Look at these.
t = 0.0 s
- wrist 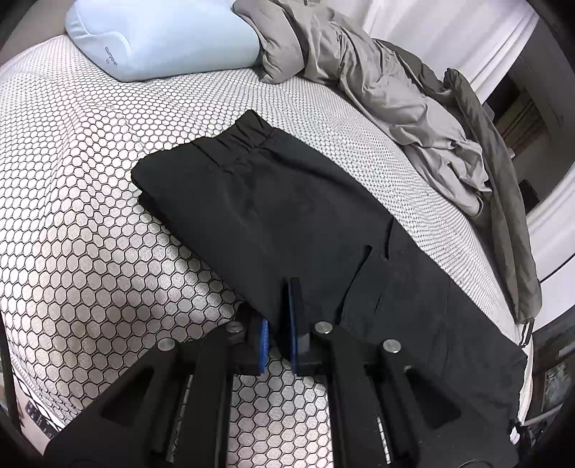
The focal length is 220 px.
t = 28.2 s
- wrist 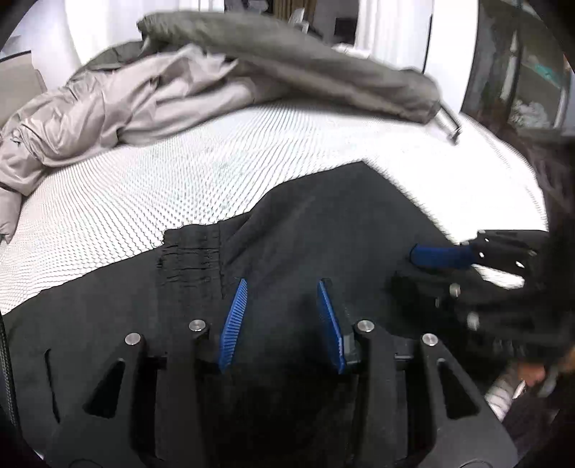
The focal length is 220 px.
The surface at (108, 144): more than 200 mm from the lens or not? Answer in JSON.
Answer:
{"answer": true}
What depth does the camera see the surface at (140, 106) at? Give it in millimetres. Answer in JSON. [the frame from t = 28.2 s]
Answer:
{"answer_mm": 343}
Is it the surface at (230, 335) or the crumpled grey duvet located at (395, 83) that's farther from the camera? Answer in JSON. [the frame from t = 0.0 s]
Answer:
{"answer": "crumpled grey duvet located at (395, 83)"}
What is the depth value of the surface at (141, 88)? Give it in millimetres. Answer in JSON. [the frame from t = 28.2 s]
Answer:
{"answer_mm": 330}
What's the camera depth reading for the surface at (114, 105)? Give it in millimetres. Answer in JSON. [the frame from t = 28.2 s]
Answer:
{"answer_mm": 320}
